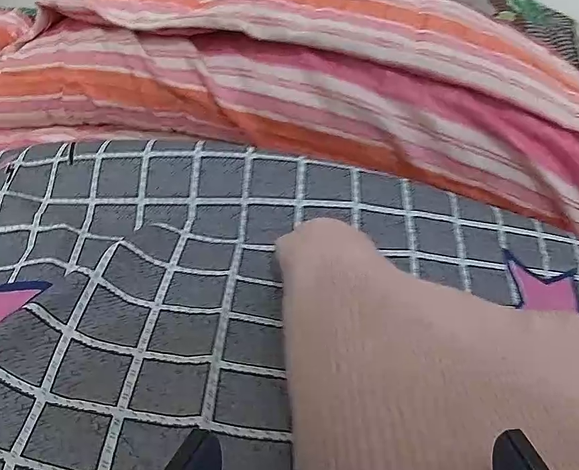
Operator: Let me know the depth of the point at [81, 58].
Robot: roughly 39.6 centimetres
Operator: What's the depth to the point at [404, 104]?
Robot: roughly 35.8 centimetres
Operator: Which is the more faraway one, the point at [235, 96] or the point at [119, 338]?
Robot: the point at [235, 96]
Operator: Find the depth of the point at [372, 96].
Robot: roughly 36.1 centimetres
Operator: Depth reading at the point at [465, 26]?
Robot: roughly 36.2 centimetres
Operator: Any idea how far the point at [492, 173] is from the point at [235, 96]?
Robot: roughly 25.4 centimetres
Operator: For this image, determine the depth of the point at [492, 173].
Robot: roughly 36.1 centimetres
